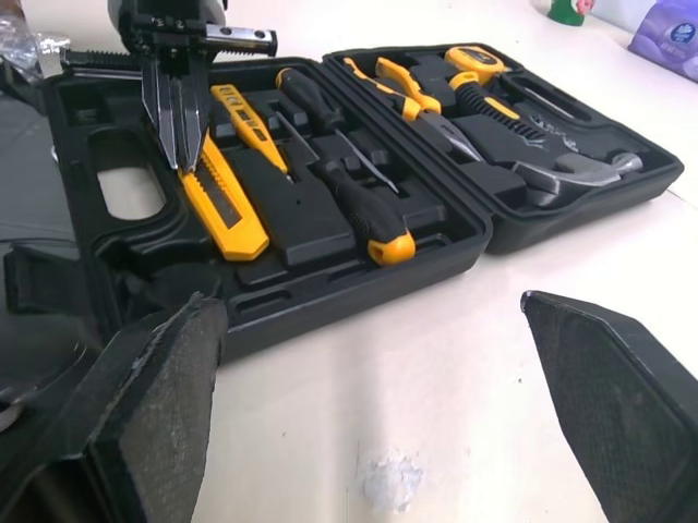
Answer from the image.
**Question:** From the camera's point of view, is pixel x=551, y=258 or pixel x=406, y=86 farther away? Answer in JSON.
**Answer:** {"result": "pixel x=406, y=86"}

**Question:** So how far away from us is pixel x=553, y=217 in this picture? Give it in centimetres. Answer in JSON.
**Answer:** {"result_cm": 23.2}

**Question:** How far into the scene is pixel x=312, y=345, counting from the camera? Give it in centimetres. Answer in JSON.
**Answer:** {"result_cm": 18.5}

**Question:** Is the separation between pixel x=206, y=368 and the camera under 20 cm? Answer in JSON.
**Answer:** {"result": true}

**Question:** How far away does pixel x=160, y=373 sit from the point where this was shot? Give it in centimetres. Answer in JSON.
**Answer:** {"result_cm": 6.3}

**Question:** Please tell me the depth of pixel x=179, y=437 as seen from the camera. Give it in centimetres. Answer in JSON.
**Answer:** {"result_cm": 6.8}

